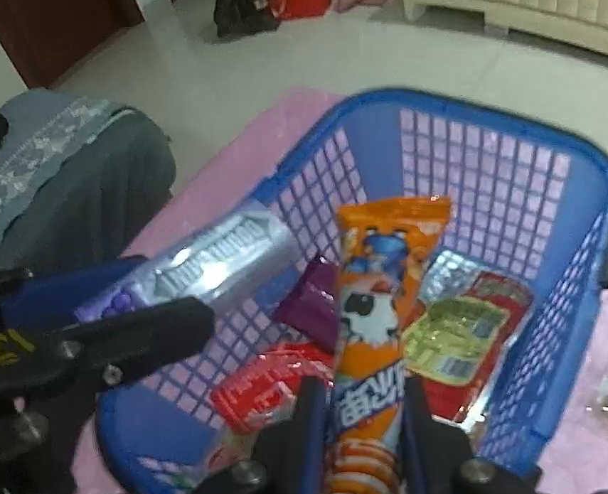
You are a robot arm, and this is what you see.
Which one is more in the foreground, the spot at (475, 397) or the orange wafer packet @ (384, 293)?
The orange wafer packet @ (384, 293) is closest.

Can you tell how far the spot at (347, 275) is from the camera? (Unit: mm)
118mm, roughly.

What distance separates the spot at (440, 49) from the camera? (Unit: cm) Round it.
It's about 130cm away.

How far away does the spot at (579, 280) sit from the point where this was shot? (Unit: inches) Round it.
The camera is 6in from the spot at (579, 280).

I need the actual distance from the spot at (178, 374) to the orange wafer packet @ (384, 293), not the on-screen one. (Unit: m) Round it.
Best guess: 0.14m.

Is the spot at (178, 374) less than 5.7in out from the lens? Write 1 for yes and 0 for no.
0

